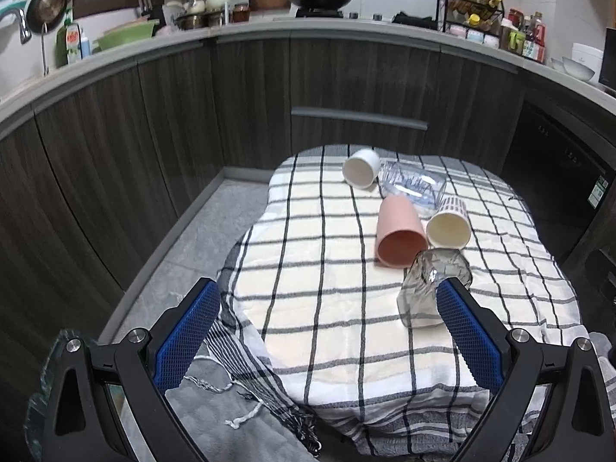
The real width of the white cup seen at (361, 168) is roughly eight centimetres.
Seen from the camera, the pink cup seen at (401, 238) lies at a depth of thirty-seven centimetres.
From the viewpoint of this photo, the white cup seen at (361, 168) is fifty-one centimetres away.
